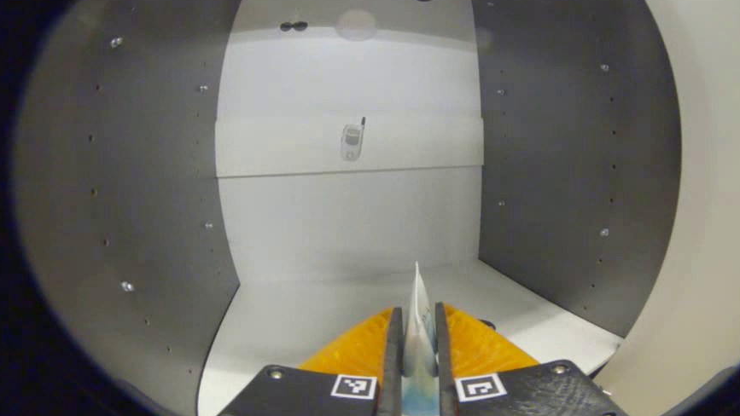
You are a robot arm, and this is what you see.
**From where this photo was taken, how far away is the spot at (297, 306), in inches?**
12.1 inches

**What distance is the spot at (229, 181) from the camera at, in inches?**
12.4 inches

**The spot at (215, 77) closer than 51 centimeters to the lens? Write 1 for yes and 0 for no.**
1

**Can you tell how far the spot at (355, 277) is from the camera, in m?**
0.377 meters

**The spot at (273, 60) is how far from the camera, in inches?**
11.7 inches

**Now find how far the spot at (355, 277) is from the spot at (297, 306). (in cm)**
10.1 centimeters

